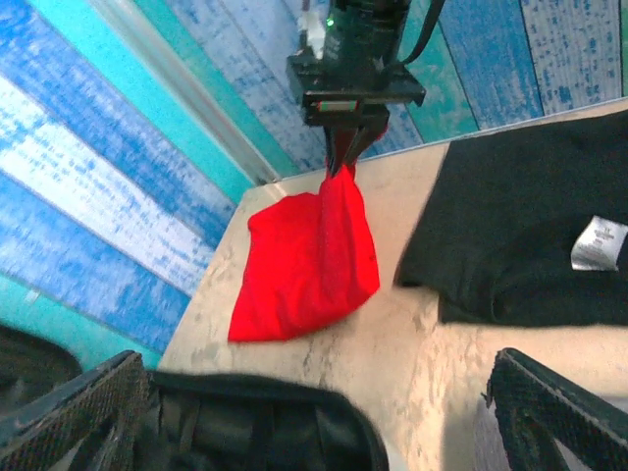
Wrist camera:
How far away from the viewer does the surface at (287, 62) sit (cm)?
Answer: 31.1 cm.
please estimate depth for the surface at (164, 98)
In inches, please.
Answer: 24.0 in.
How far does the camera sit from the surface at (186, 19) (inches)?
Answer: 21.1 in.
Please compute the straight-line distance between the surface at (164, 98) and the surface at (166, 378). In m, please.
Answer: 0.451 m.
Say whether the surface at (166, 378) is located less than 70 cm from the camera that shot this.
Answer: Yes.
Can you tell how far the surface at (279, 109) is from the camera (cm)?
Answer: 61.8 cm.
